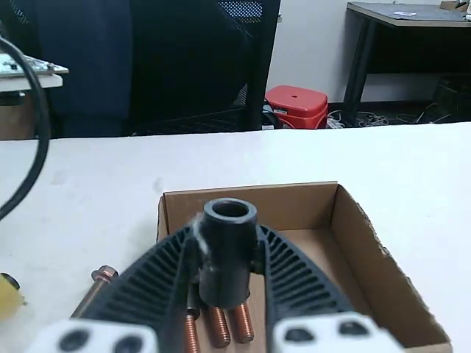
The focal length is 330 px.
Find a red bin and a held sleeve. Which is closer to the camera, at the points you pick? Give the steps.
Red bin: pixel (296, 105), depth ~ 123.1 cm
Held sleeve: pixel (224, 257), depth ~ 11.9 cm
Compare the depths: 11.9 < 123.1
Closer: held sleeve
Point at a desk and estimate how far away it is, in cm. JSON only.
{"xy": [412, 15], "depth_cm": 145.0}
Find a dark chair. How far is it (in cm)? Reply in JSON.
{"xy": [199, 59], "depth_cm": 55.2}
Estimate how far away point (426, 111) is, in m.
1.78
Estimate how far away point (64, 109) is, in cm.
45.8
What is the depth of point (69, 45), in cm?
42.0
